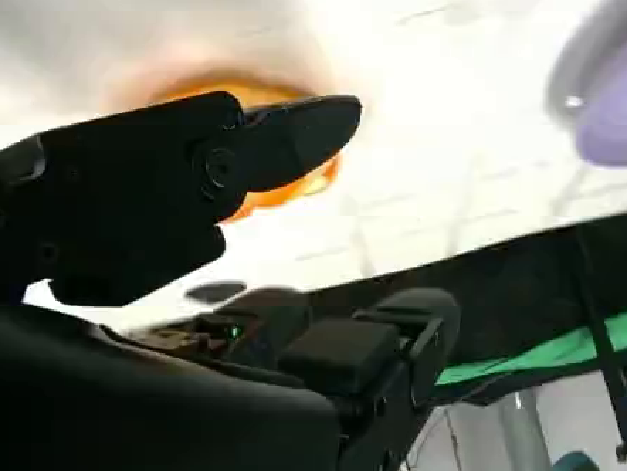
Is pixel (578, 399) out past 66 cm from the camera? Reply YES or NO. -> YES.
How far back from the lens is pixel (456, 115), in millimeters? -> Around 298 mm.
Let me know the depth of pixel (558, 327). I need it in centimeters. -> Around 84.7 cm.
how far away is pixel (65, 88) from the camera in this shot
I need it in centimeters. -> Around 22.2 cm.
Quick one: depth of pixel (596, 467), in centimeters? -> Around 129.4 cm.
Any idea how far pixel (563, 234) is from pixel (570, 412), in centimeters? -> Around 94.7 cm.
